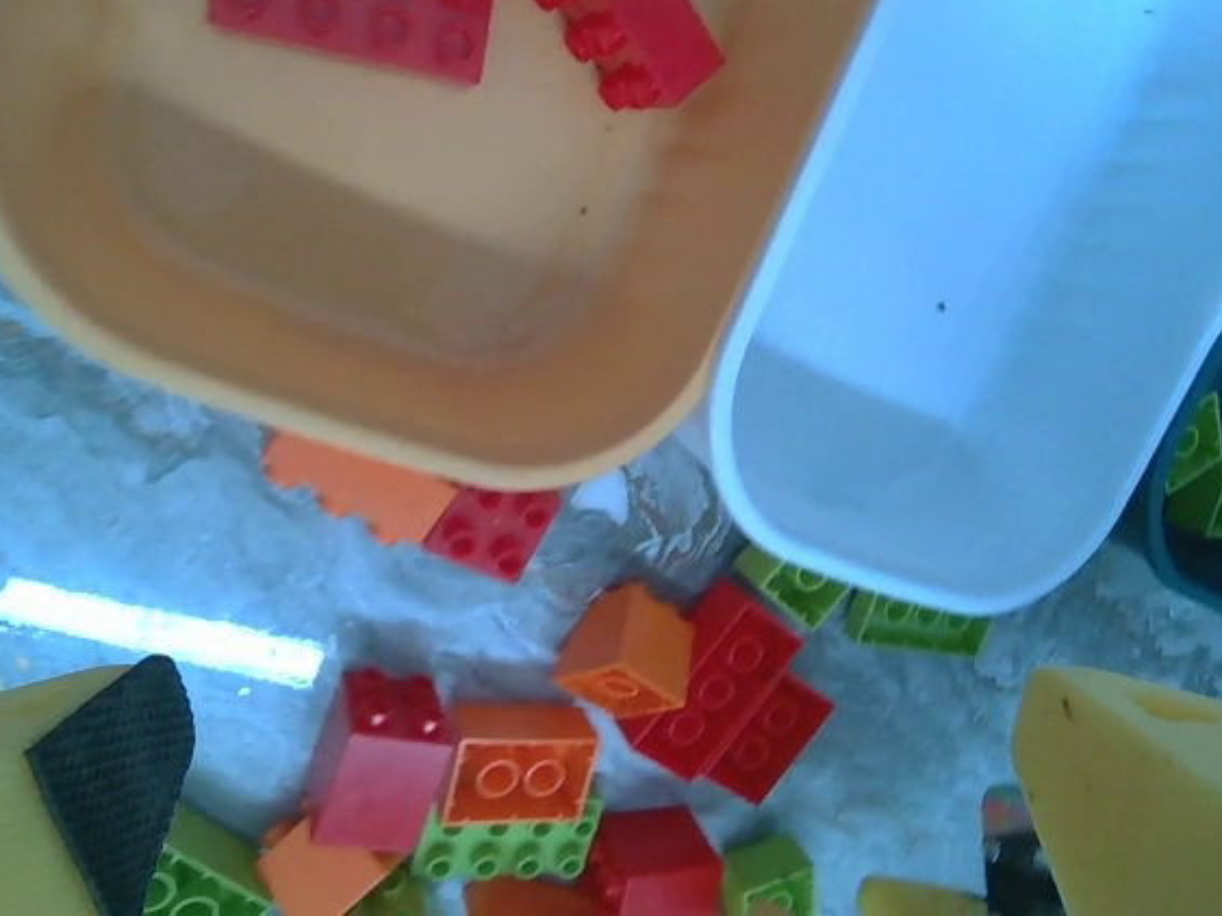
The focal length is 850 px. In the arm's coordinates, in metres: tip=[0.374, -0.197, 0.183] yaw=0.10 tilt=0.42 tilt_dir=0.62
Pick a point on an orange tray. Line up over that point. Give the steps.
Orange tray: pixel (7, 200)
Where the gripper would land: (422, 453)
Error right in the image ~ -0.072 m
Error up in the image ~ 0.055 m
Image right, in the arm's axes = (cos(yaw), sin(yaw)) = (cos(0.10), sin(0.10)) = (0.995, 0.100)
Image up, in the arm's axes = (-sin(yaw), cos(yaw)) = (-0.100, 0.995)
Move = error right * image right + error up * image up = -0.072 * (0.995, 0.100) + 0.055 * (-0.100, 0.995) = (-0.077, 0.048) m
New position = tip + move = (0.374, -0.197) + (-0.077, 0.048) = (0.297, -0.149) m
Distance to move = sqrt((-0.077)**2 + 0.048**2) = 0.091 m
Lined up to begin with (within 0.02 m)? 0.091 >= 0.02, so no
